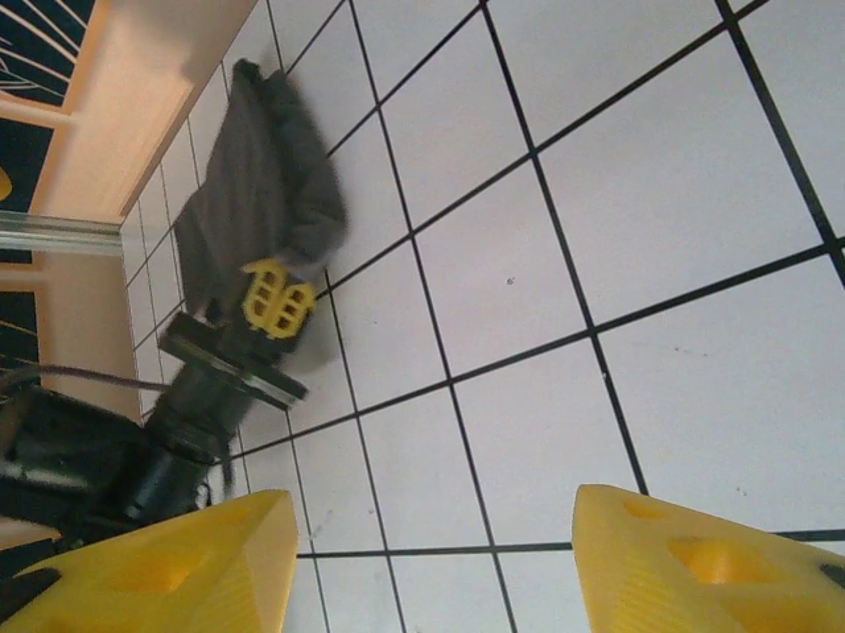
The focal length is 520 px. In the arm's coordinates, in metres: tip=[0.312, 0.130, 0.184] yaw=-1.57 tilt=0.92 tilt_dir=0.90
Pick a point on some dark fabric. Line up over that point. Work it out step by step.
Dark fabric: at (268, 201)
Going straight down, the gripper lands at: (733, 415)
Error right in the image: about -0.284 m
Error up in the image: about 0.142 m
Image right, in the arm's axes = (cos(yaw), sin(yaw)) = (cos(-1.57), sin(-1.57)) = (0.001, -1.000)
Image up, in the arm's axes = (-sin(yaw), cos(yaw)) = (1.000, 0.001)
Move = error right * image right + error up * image up = -0.284 * (0.001, -1.000) + 0.142 * (1.000, 0.001) = (0.142, 0.284) m
Goal = tip + move = (0.312, 0.130) + (0.142, 0.284) = (0.454, 0.414) m
Length of the move = sqrt(0.142^2 + 0.284^2) = 0.318 m
Lined up before moving (within 0.02 m)? 0.318 >= 0.02, so no
